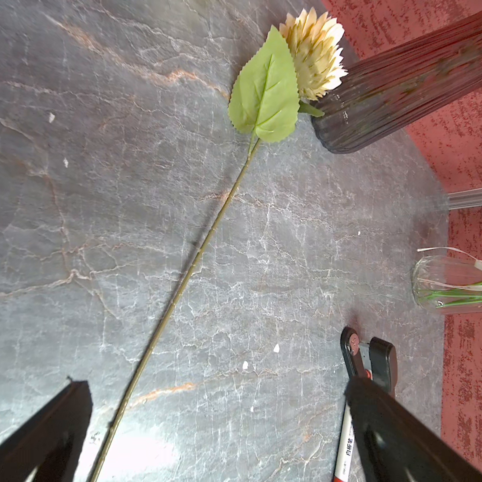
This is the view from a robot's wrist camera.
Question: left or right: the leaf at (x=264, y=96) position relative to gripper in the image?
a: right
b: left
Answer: a: right

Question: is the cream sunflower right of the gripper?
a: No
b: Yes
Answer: b: Yes

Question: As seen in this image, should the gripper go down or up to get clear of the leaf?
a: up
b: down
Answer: b: down

